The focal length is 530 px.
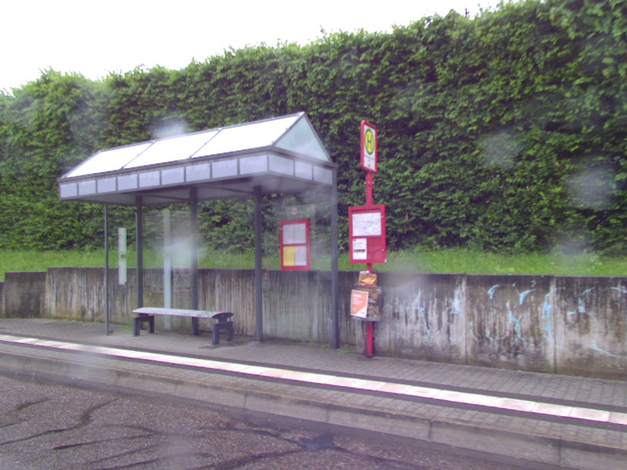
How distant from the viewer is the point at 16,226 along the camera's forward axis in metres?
14.6

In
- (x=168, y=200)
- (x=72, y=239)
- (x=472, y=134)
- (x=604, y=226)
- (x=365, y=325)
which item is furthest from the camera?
(x=72, y=239)

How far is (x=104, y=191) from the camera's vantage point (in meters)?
7.88

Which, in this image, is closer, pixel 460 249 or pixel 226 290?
pixel 460 249

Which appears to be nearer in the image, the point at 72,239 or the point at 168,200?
the point at 168,200

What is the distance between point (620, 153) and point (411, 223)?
10.8 feet

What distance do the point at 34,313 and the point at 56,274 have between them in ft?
3.50

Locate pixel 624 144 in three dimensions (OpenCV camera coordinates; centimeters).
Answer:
(434, -123, 746)

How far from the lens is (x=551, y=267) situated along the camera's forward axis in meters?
6.62

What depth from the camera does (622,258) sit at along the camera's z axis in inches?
285

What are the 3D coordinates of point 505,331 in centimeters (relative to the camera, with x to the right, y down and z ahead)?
(223, 109, 618)

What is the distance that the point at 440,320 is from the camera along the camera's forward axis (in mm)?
6629

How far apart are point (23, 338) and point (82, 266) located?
2741 millimetres

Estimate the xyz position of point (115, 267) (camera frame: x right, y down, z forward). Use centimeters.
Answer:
(-419, 66, 1128)

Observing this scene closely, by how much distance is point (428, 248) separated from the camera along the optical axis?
9130 mm

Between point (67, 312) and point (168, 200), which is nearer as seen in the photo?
point (168, 200)

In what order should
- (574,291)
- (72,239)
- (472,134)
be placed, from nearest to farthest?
1. (574,291)
2. (472,134)
3. (72,239)

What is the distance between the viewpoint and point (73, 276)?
11.2 meters

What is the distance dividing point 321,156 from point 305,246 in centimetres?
137

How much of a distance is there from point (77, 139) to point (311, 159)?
8.13 meters

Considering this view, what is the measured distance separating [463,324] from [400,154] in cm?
363

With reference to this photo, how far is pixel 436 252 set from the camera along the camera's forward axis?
876 cm

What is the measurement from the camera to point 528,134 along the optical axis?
26.2ft
